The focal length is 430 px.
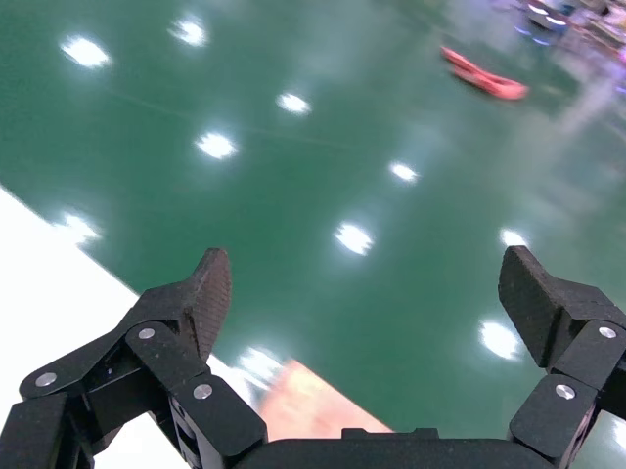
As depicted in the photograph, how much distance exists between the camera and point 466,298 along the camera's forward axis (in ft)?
1.837

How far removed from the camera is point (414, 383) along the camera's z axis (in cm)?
47.0

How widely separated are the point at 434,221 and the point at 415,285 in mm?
133

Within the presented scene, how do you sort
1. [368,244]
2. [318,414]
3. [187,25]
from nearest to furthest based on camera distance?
[318,414] → [368,244] → [187,25]

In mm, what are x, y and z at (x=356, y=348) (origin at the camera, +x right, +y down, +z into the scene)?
(50, 130, 483)

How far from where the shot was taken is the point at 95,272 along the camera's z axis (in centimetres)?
48.0

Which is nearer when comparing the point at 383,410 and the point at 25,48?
the point at 383,410

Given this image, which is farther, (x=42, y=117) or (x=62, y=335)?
(x=42, y=117)

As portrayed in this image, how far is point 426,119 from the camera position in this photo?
0.810 metres

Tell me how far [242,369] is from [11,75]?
0.553 metres

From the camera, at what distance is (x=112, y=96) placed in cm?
66.2

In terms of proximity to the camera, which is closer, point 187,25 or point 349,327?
point 349,327

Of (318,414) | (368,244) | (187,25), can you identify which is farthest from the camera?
(187,25)

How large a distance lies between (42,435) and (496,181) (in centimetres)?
77.2

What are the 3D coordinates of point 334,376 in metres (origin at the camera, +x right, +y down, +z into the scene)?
(0.023, 0.154, 0.457)

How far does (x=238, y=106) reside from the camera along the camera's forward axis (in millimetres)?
708

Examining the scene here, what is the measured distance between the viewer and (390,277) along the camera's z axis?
0.556 m

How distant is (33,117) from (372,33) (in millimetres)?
711

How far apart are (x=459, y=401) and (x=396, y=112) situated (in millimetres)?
536

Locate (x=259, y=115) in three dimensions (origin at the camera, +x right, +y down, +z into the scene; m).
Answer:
(-0.086, -0.194, 0.706)

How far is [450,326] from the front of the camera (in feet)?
1.728

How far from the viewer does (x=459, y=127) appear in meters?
0.820

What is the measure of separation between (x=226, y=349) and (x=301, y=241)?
0.175 m
